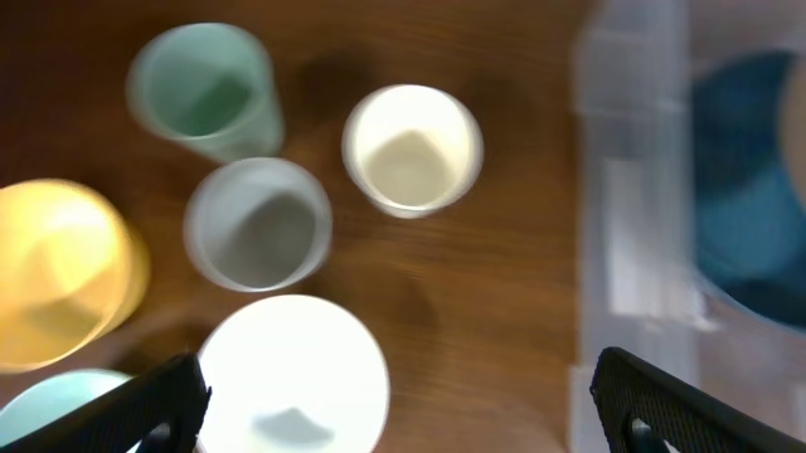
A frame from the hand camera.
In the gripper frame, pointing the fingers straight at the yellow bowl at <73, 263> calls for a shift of 24.6 cm to the left and 8.4 cm down.
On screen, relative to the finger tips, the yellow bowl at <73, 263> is higher.
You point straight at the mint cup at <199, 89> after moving 14.7 cm to the left and 3.3 cm up.
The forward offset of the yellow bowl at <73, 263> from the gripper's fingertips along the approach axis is 18.7 cm.
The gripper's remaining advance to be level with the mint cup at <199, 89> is 23.5 cm.
